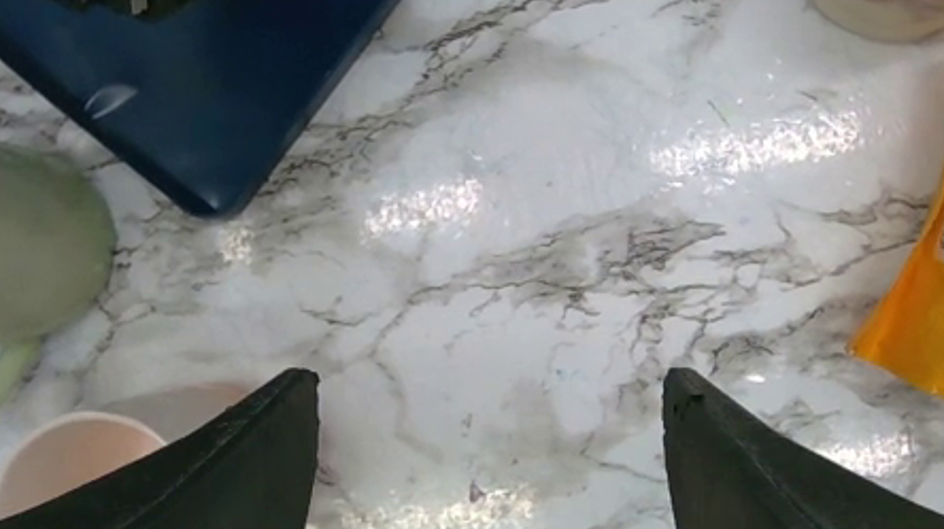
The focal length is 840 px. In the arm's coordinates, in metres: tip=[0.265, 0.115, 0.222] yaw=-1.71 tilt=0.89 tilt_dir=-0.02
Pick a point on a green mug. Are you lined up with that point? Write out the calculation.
Green mug: pixel (9, 256)
Where the gripper would land if lowered vertically: (579, 333)
Offset right in the picture ≈ -0.207 m
Offset up in the picture ≈ 0.033 m
Picture right, in the arm's axes = (cos(yaw), sin(yaw)) = (cos(-1.71), sin(-1.71)) = (-0.139, -0.990)
Picture up, in the arm's axes = (-sin(yaw), cos(yaw)) = (0.990, -0.139)
Move = offset right × picture right + offset up × picture up = -0.207 × (-0.139, -0.990) + 0.033 × (0.990, -0.139) = (0.061, 0.200) m
Target = tip + move = (0.265, 0.115) + (0.061, 0.200) = (0.326, 0.315) m
Distance to move = √(0.061² + 0.200²) = 0.209 m
Lined up (within 0.02 m)? 0.209 ≥ 0.02, so no
